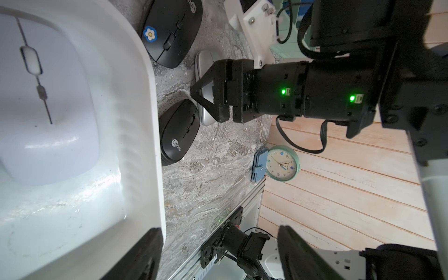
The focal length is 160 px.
Question: how far do I still have to push forward to be even with the flower sticker @ (x=150, y=34)
Answer in centimetres. Format: JSON
Answer: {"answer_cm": 11.9}

Question: Operator check: the flower sticker @ (x=150, y=34) left or right of TCP? Format: JSON
Answer: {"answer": "left"}

Question: Given the gripper's current pointing direction, how far ahead of the fingertips is the white mouse @ (x=48, y=109)? Answer in centimetres. Format: JSON
Answer: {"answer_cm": 4.5}

